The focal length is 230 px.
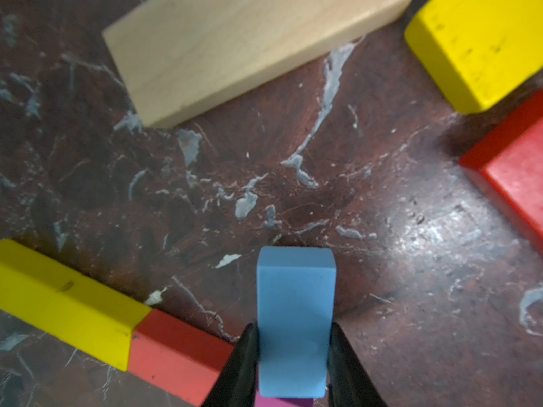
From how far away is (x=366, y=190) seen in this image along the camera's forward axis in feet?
0.272

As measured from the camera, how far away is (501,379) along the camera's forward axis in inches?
3.50

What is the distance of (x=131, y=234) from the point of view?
0.386 feet

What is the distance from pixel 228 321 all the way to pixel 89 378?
120 mm

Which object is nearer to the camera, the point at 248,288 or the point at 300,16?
the point at 300,16

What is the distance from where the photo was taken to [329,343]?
0.086m

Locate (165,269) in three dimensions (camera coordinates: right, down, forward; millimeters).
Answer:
(-52, 31, 119)

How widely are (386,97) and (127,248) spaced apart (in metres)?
0.131

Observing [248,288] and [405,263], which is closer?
[405,263]

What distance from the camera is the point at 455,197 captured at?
7.5 centimetres

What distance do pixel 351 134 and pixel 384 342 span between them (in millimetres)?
87

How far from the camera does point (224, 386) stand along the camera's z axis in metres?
0.064

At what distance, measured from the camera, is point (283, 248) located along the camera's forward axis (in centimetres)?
8.9

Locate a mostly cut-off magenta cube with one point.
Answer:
(283,402)

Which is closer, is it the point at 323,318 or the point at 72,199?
the point at 323,318

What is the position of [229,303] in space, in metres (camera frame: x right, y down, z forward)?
(-0.020, 0.046, 0.114)

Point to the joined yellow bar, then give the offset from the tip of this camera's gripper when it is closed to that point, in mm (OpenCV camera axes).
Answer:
(54,303), offset (-115, -5, 27)

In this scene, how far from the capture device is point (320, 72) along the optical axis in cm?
7.6
